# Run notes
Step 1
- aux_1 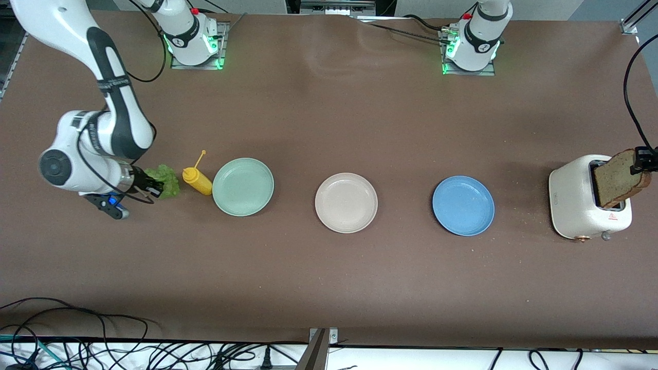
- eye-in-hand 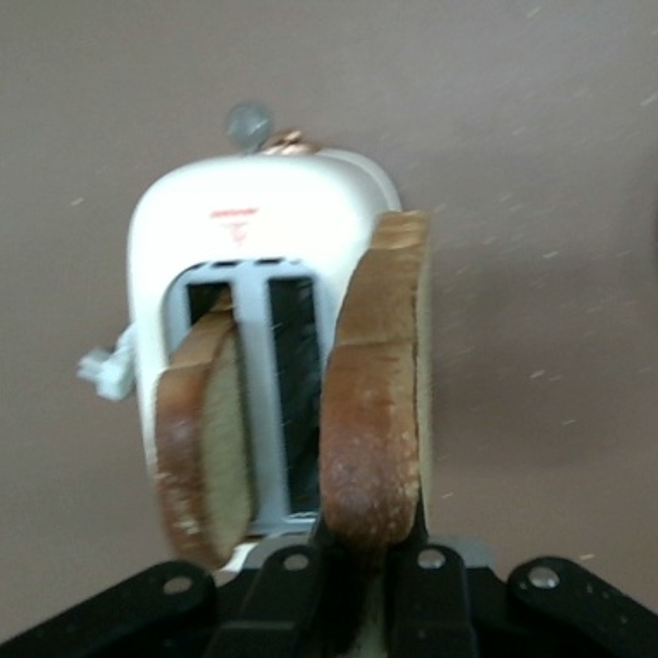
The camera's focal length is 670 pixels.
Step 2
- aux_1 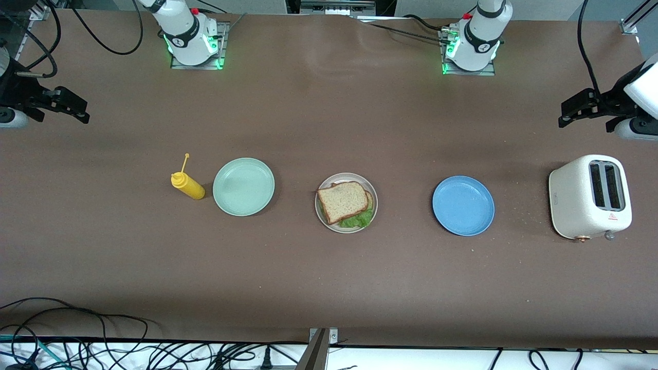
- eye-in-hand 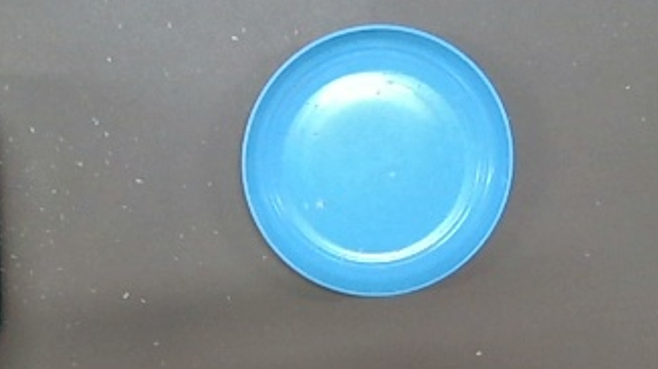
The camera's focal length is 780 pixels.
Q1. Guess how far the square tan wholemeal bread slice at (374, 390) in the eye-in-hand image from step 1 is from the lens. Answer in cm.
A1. Roughly 12.8 cm.

